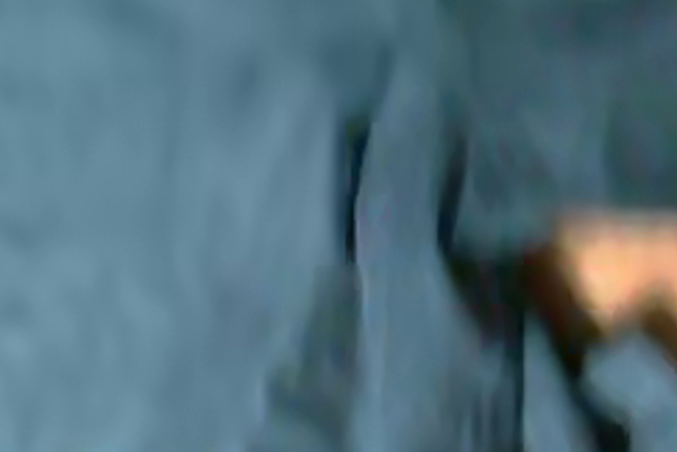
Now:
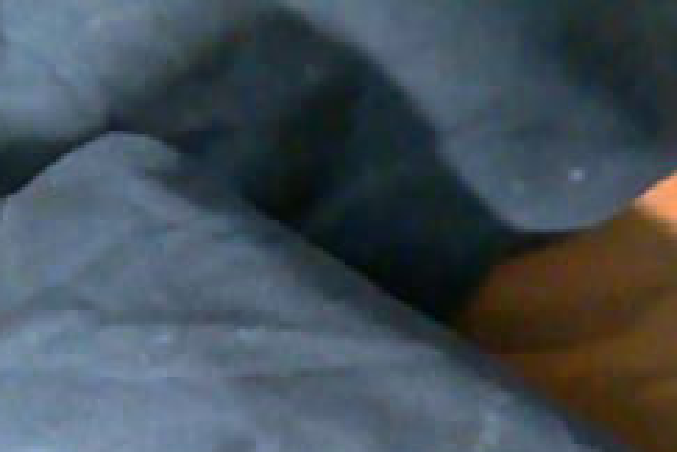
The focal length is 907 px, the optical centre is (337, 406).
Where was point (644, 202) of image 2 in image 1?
out of view
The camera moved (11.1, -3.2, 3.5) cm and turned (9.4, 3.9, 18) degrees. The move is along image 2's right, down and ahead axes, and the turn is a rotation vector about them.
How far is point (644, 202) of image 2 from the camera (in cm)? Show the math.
Same point in image 1: out of view, so can't triangulate
Estimated depth ≈ 20.3 cm
